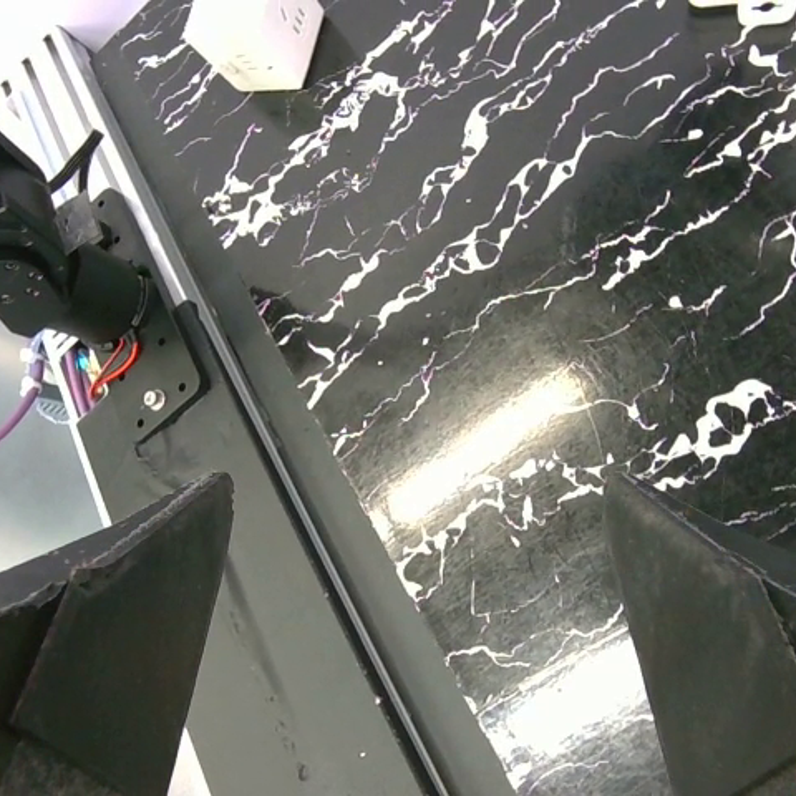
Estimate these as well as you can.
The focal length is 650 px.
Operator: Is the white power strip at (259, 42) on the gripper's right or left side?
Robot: left
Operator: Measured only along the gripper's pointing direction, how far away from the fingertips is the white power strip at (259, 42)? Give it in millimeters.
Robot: 352 millimeters
